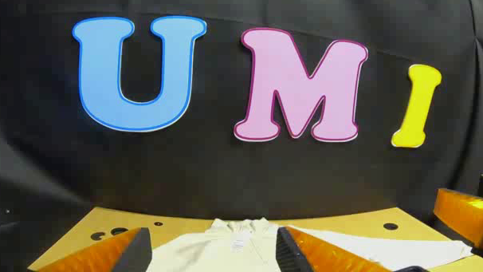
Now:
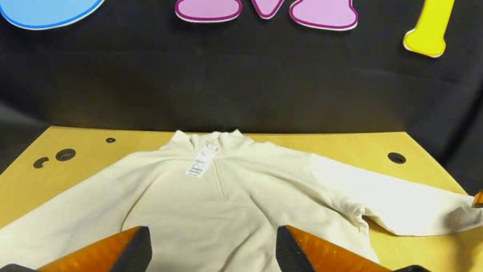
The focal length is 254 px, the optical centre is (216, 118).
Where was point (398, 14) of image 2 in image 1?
[387, 118]
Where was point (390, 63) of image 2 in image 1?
[382, 157]
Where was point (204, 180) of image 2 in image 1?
[246, 254]
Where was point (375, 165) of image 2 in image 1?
[374, 233]
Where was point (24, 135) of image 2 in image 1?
[68, 209]
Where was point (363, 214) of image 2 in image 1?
hidden
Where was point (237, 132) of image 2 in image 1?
[263, 219]
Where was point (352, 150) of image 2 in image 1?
[355, 225]
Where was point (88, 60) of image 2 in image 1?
[153, 158]
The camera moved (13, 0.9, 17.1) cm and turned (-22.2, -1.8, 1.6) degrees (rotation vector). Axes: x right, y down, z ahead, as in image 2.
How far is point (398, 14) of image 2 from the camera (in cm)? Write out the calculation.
Same point in image 1: (387, 118)
Lens distortion: too large to triangulate
Estimated depth ≈ 40.5 cm
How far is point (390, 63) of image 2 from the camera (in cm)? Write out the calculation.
Same point in image 1: (382, 157)
Lens distortion: too large to triangulate
Estimated depth ≈ 48.8 cm
